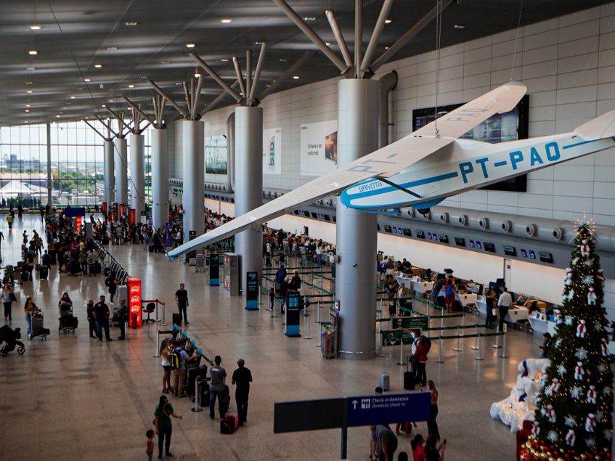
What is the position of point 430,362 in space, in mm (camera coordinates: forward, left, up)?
(17033, -2933, -3142)

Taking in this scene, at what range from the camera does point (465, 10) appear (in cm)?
1956

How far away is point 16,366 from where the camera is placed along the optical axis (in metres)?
16.4

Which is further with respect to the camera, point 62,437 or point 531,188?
point 531,188

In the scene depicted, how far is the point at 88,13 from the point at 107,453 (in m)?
10.7

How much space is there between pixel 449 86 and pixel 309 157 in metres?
13.5

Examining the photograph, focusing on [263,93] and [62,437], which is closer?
[62,437]

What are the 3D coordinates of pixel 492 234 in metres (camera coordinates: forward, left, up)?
(23.33, -6.02, -0.12)

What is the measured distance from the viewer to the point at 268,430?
484 inches

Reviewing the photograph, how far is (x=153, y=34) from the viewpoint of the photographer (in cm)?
2120

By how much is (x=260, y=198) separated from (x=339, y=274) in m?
8.77

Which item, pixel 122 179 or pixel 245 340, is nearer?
pixel 245 340

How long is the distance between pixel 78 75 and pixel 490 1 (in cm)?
1856

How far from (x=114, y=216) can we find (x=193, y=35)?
37868 millimetres

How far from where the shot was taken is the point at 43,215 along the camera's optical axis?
210ft

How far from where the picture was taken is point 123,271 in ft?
88.7

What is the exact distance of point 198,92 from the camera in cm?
3276

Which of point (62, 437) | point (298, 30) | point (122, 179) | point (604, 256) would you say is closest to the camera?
point (62, 437)

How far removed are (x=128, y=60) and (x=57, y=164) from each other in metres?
50.7

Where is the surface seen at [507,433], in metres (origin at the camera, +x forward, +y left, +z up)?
(12.26, -3.41, -3.48)

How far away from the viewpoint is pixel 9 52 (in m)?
21.8

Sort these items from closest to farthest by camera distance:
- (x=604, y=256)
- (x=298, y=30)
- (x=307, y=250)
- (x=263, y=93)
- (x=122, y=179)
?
(x=604, y=256), (x=298, y=30), (x=263, y=93), (x=307, y=250), (x=122, y=179)

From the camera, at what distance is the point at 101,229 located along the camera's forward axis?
1709 inches
